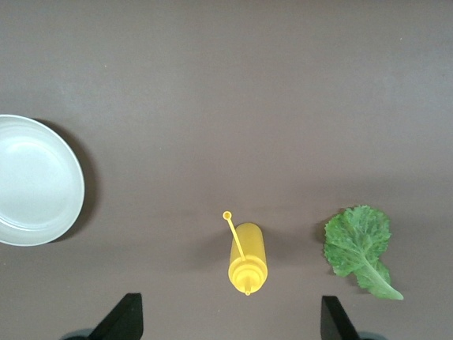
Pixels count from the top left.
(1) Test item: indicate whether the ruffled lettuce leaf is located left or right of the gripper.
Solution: right
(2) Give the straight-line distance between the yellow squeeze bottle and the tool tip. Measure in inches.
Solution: 8.1
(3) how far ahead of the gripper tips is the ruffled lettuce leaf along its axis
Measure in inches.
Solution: 12.6
